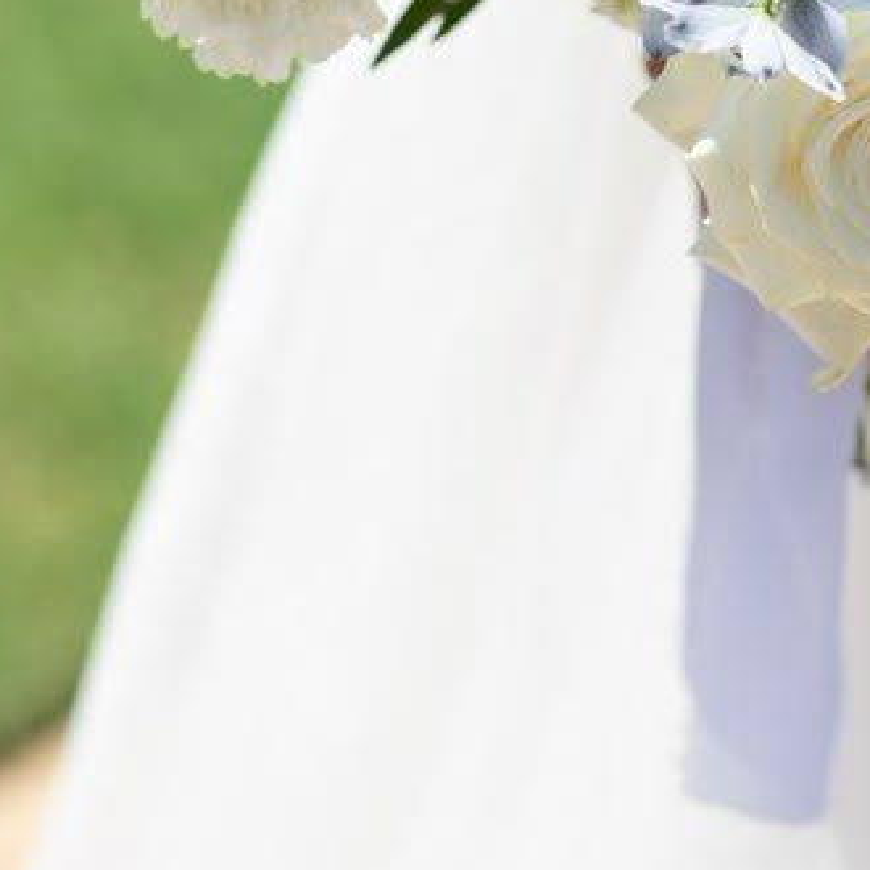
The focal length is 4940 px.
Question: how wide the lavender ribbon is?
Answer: Around 0.04 m across.

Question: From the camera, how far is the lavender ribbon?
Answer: Roughly 1.26 m from the viewpoint.

